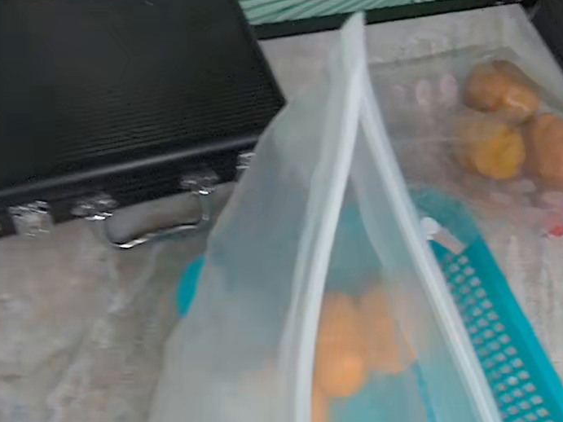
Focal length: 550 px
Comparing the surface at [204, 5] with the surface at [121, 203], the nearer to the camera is the surface at [121, 203].
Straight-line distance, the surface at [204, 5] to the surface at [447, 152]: 31cm.
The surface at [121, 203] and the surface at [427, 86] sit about 40cm from each other.
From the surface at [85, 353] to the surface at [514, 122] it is 51cm.
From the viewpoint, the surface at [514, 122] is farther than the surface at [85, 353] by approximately 16cm.
